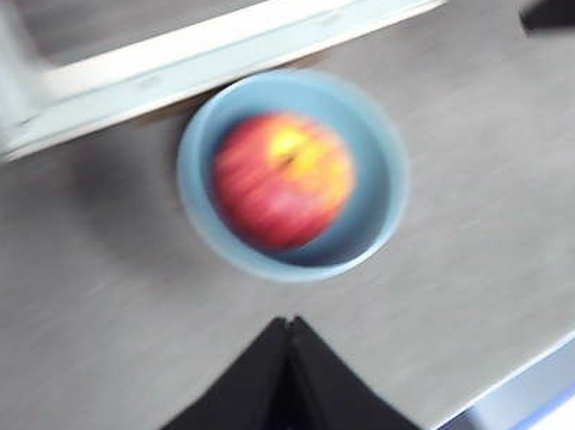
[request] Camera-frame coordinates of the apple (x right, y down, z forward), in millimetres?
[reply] -3, -19, 333
